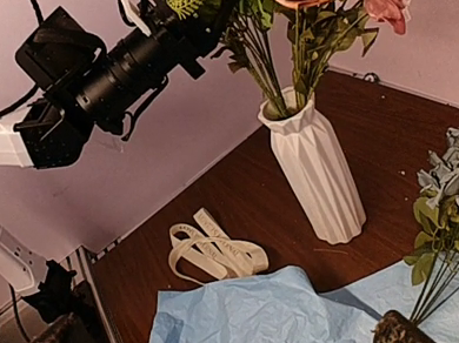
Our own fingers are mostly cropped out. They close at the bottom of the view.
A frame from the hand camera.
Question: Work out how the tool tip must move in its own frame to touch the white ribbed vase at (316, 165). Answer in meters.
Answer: right by 0.111; down by 0.142; forward by 0.350

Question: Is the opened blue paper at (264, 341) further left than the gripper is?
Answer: no

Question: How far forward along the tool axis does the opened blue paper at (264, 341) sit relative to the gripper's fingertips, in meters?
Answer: 0.251

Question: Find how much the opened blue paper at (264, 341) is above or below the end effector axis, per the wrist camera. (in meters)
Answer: down by 0.349

